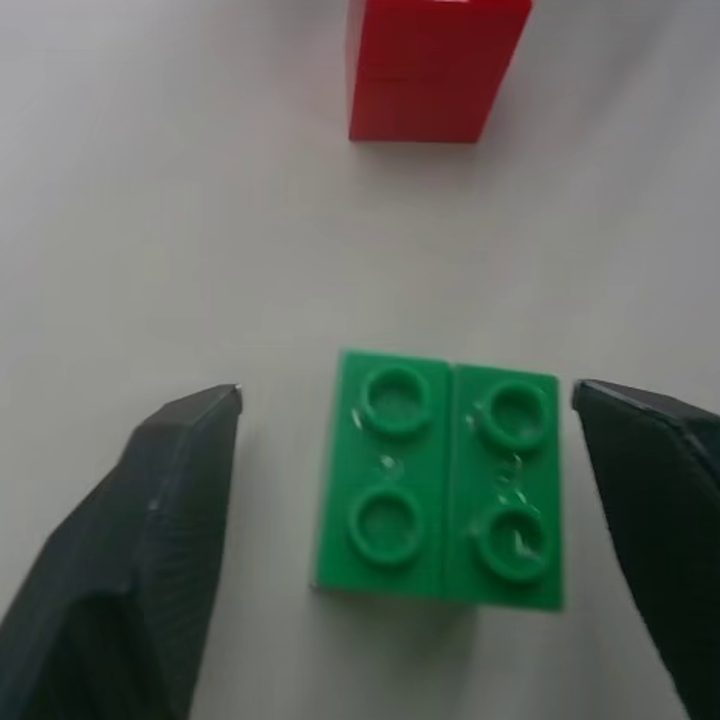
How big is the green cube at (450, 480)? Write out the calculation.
Actual size ≈ 3.1 cm
Opposite edges: (326, 467), (559, 493)
Size in the image = √((559 − 326)² + (493 − 467)²) = 234 px
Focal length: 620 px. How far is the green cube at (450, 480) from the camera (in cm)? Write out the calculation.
Distance from the camera = focal length × actual size / size in the image = 620 × 3.1 / 234 = 8.2 cm
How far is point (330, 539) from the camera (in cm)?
8.0
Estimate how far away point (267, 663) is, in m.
0.092
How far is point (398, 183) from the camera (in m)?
0.130
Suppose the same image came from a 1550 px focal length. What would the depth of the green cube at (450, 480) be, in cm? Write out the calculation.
Distance from the camera = focal length × actual size / size in the image = 1550 × 3.1 / 234 = 20.5 cm
